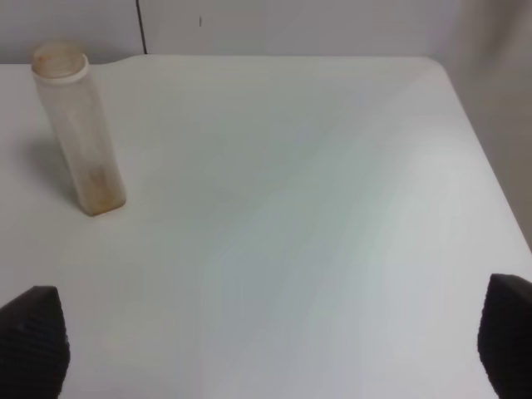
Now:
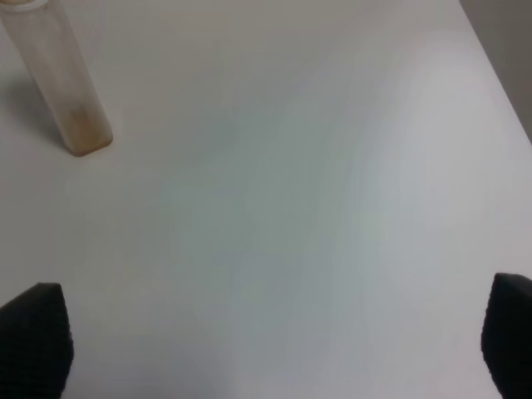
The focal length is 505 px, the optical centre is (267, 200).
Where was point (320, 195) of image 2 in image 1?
[319, 270]
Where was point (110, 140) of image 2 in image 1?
[123, 202]
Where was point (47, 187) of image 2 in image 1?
[60, 244]
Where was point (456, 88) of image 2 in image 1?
[451, 176]
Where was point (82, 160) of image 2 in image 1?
[96, 219]
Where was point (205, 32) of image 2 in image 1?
[220, 107]
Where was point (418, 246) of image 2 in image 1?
[410, 328]
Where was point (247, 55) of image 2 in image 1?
[257, 131]
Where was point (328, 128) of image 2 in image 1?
[329, 205]
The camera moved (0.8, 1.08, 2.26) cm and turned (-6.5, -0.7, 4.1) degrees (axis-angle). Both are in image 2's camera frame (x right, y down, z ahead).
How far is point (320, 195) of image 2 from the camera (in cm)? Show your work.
Same point in image 1: (319, 270)
Lens distortion: small
Without the rotation = (319, 270) rotated by (6.5, 0.7, -4.1) degrees = (328, 208)
Disparity in y = 208 - 195 = 13 px
Pixels from centre = 208 - 200 = 8 px
Depth = (focal length * move down - pixels from centre * move ahead) / disparity = (505 * 1.08 - 8 * 2.26) / 13 = (545.4 - 18.08) / 13 = 527.32 / 13 = 40.6 cm
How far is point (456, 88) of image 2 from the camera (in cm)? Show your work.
Same point in image 1: (451, 176)
Lens distortion: small
Without the rotation = (451, 176) rotated by (6.5, 0.7, -4.1) degrees = (456, 104)
Disparity in y = 104 - 88 = 16 px
Pixels from centre = 104 - 200 = -96 px
Depth = (focal length * move down - pixels from centre * move ahead) / disparity = (505 * 1.08 - (-96) * 2.26) / 16 = (545.4 - (-216.96)) / 16 = 762.36 / 16 = 47.6 cm
